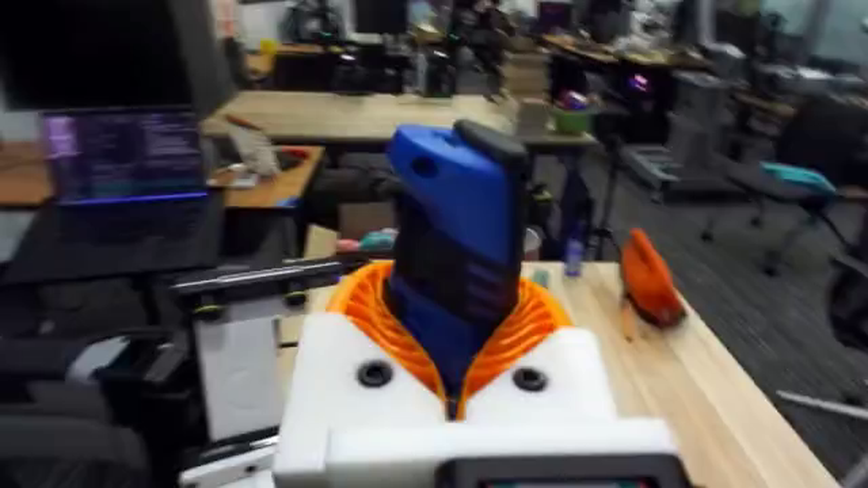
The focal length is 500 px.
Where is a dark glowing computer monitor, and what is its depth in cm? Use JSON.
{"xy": [129, 155], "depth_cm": 107.9}
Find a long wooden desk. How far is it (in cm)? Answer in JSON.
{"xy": [366, 121], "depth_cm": 237.6}
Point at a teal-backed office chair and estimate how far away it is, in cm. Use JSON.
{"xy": [800, 183], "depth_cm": 216.2}
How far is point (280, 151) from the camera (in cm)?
185.0
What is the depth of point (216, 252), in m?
1.002
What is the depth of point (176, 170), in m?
1.107
